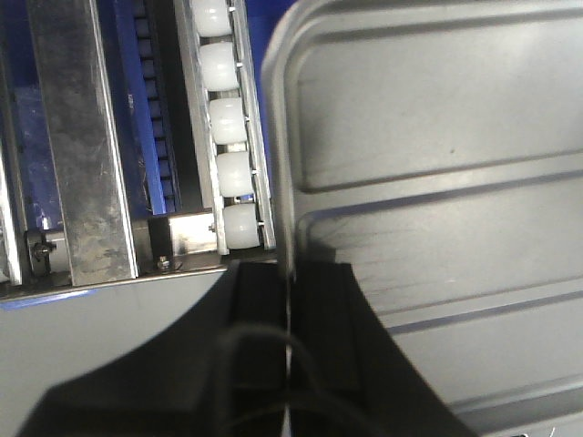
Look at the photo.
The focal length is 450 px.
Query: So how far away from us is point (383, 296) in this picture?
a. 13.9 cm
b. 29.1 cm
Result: a.
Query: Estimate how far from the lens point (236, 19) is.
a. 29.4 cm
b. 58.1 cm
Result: a.
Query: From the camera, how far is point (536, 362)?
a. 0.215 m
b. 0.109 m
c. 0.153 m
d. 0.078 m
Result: c.
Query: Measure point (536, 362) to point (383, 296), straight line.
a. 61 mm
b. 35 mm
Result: a.
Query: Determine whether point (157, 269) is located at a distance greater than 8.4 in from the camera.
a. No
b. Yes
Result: b.
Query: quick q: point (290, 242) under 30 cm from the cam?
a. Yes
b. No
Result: a.
